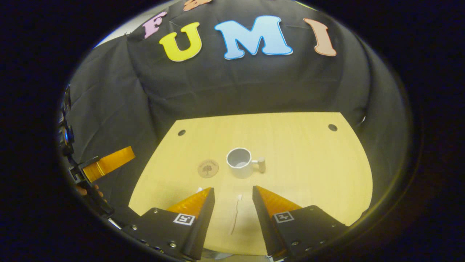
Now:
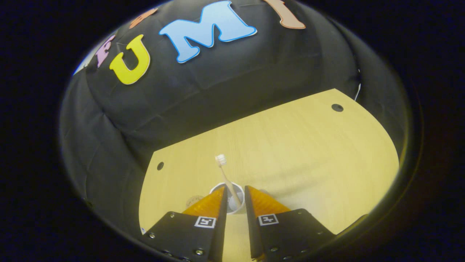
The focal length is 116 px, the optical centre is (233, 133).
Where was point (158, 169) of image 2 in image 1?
[179, 134]
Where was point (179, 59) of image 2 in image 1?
[226, 55]
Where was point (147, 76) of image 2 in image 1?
[194, 60]
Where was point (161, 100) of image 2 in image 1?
[200, 82]
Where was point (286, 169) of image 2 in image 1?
[276, 155]
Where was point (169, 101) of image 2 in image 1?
[206, 85]
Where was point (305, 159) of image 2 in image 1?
[291, 153]
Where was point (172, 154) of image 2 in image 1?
[194, 126]
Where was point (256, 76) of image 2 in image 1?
[279, 86]
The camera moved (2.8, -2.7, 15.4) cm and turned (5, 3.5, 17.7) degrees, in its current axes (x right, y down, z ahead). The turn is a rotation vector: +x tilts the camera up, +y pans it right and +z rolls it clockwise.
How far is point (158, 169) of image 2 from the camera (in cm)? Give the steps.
Same point in image 1: (179, 134)
Lens distortion: too large to triangulate
Estimated depth ~ 47.1 cm
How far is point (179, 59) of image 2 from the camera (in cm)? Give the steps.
Same point in image 1: (226, 55)
Lens distortion: too large to triangulate
Estimated depth ~ 34.3 cm
